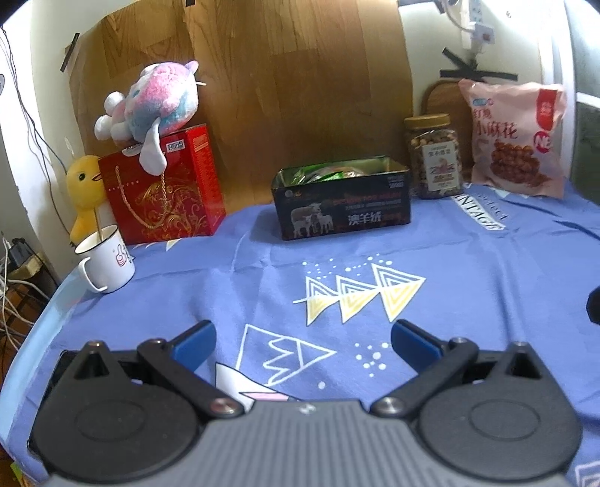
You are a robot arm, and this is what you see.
Query: What's the distance to the spot at column 81, row 170 from the camera position?
A) 18.3 cm
B) 39.2 cm
Result: B) 39.2 cm
Query: The spot at column 150, row 62 closer than the spot at column 492, row 247?
A) No
B) Yes
Result: A) No
Query: What's the length of the vector from the spot at column 376, row 314 to the spot at column 492, row 247?
A) 28.3 cm
B) 18.7 cm
Result: B) 18.7 cm
Query: What's the as-the-crow-flies distance from the spot at column 371, row 144 to the spot at column 186, row 246?
A) 64.1 cm
B) 39.9 cm
Result: B) 39.9 cm
Query: Guess how far the spot at column 371, row 144 is from the lens.
A) 226.6 cm
B) 473.2 cm
C) 52.0 cm
D) 108.5 cm
Result: C) 52.0 cm
Query: What depth would a depth sensor at the camera report for the spot at column 186, row 246?
A) 43.7 cm
B) 83.0 cm
Result: A) 43.7 cm
Query: the depth at the spot at column 425, row 171?
A) 45.4 cm
B) 67.2 cm
C) 30.7 cm
D) 99.5 cm
Result: A) 45.4 cm
